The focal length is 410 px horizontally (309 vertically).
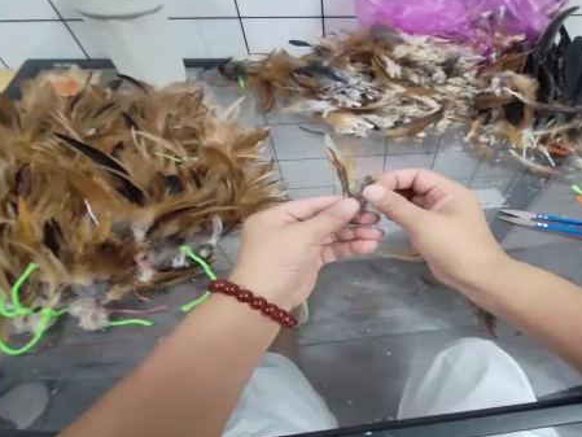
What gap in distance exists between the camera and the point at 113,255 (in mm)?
316

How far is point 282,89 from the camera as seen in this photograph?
20.64 inches

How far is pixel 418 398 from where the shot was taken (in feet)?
1.77

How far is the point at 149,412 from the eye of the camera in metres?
0.21

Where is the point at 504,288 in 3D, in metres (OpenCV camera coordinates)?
(0.136, 0.059, 0.235)

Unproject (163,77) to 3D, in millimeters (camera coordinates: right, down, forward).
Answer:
(-135, -208, 523)

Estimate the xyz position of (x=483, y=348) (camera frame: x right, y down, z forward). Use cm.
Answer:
(27.4, 24.6, 52.5)

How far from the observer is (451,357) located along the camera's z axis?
1.776 ft

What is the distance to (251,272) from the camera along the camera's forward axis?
267 millimetres

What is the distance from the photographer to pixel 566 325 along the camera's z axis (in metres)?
0.22

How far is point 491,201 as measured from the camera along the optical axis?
37.60 inches

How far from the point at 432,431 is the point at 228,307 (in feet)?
0.53

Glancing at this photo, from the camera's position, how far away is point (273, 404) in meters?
0.56

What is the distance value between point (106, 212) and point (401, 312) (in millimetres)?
913
